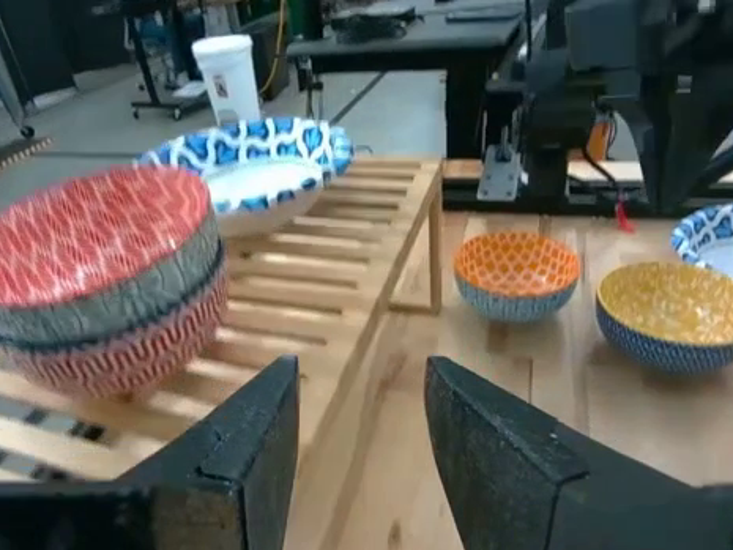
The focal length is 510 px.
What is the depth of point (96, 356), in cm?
21.5
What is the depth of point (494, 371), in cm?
47.3
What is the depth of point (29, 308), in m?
0.196
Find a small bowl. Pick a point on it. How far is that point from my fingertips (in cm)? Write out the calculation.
Where the fingertips would meet: pixel (363, 377), depth: about 11.0 cm
Small bowl: pixel (111, 364), depth: about 22.0 cm
Ahead = object depth - fingertip depth = 22.0 - 11.0 = 11.0 cm
Right of the fingertips: about -9.9 cm
Down from the fingertips: about 1.4 cm
Total distance = sqrt(ahead^2 + right^2 + down^2) = sqrt(11.0^2 + (-9.9)^2 + 1.4^2) = 14.9 cm
